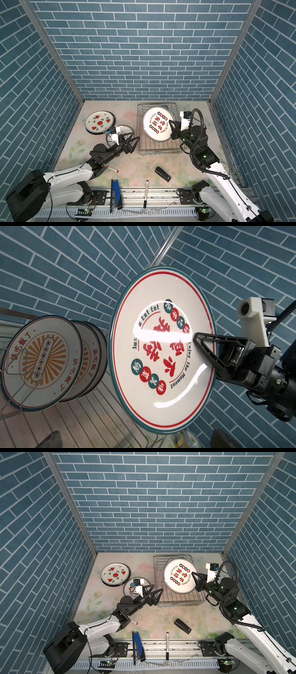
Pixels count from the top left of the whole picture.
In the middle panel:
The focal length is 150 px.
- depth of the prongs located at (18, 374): 11.2 in.
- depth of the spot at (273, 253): 25.7 in.
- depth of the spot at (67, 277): 21.3 in.
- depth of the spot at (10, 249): 15.4 in.
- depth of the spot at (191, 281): 9.3 in.
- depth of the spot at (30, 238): 16.2 in.
